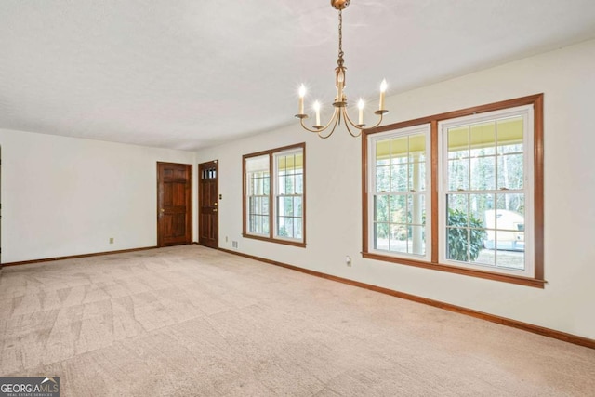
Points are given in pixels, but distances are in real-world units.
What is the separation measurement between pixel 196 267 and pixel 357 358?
3.77m

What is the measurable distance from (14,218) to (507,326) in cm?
771

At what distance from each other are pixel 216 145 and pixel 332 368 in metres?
5.97

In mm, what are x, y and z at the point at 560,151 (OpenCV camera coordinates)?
(2327, -420, 2584)

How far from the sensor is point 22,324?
283 centimetres

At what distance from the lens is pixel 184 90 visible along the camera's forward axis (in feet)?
11.5

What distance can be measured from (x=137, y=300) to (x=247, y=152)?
3.57m

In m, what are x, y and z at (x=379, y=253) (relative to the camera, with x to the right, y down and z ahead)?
(1.09, 0.73, 3.88)

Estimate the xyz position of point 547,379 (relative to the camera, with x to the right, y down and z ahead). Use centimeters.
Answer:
(171, 124, 200)

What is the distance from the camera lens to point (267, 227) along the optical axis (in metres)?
5.88

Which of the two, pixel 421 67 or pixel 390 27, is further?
pixel 421 67

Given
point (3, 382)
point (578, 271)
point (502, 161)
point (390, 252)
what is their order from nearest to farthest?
point (3, 382)
point (578, 271)
point (502, 161)
point (390, 252)

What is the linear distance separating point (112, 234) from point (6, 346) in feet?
14.7

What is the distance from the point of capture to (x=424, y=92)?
3453mm

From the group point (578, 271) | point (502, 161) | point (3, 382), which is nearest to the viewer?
point (3, 382)

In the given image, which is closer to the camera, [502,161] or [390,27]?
[390,27]

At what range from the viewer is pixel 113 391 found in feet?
6.09

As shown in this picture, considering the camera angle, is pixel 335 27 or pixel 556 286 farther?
pixel 556 286

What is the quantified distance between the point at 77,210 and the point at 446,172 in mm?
6842

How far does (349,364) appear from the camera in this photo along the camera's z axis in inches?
85.3

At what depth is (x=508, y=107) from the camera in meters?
2.87

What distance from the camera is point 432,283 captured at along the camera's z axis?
3361mm

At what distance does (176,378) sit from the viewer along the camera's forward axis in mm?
1996
